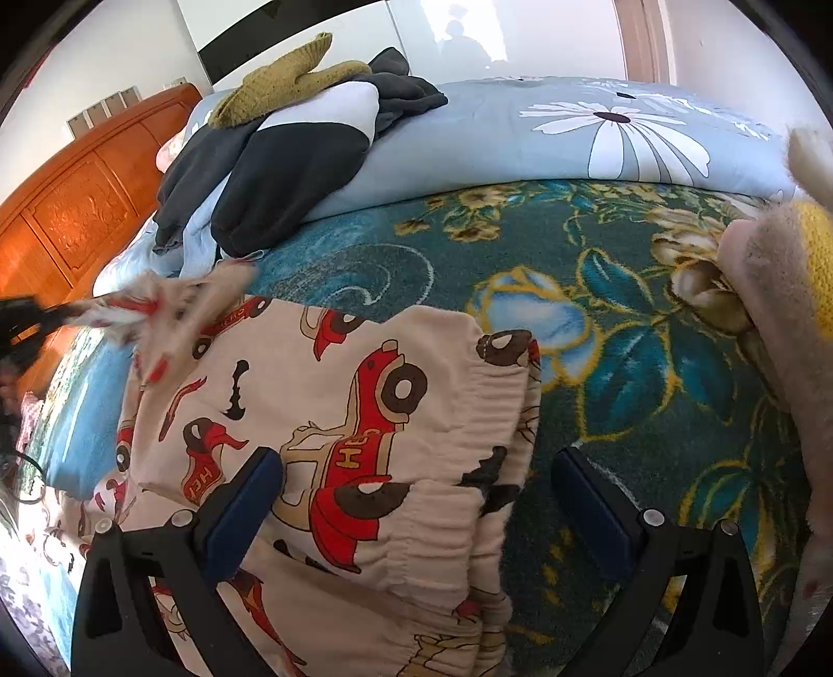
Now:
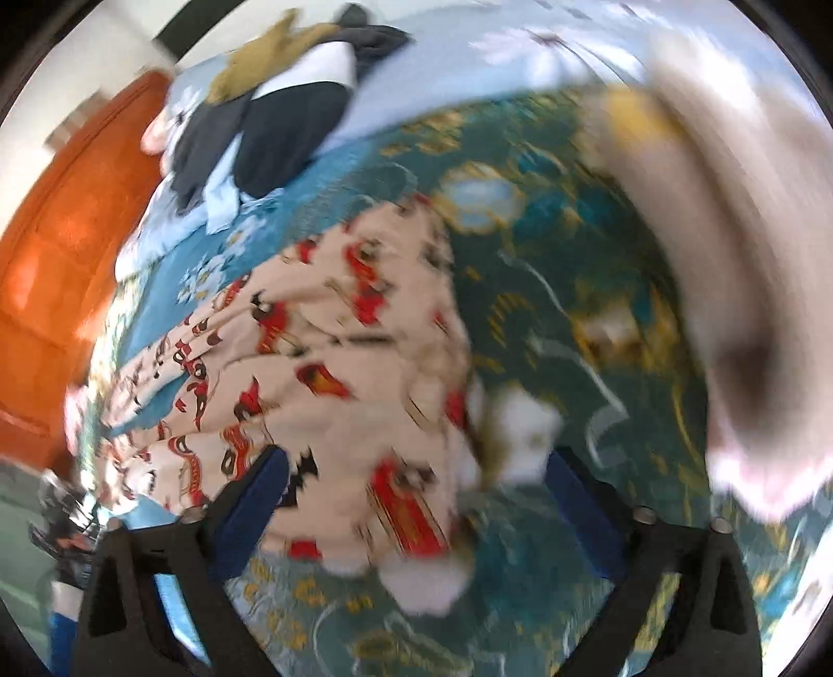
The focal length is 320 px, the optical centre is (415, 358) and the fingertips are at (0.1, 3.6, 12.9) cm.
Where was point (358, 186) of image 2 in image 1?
[353, 270]
